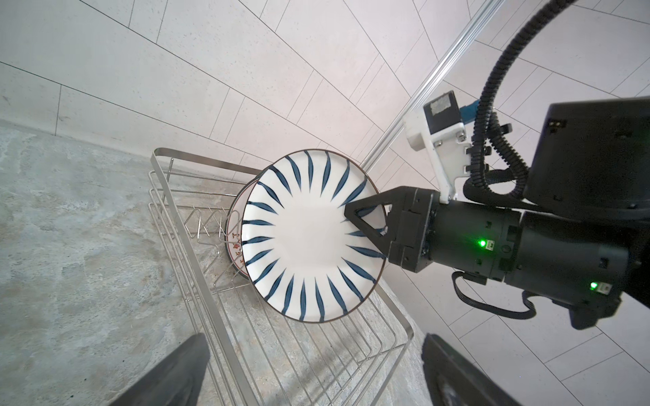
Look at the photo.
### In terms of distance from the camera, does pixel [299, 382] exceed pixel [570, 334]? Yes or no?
no

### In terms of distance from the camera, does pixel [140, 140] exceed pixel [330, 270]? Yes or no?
yes

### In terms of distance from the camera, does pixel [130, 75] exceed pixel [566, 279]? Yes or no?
yes

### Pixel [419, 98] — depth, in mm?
778

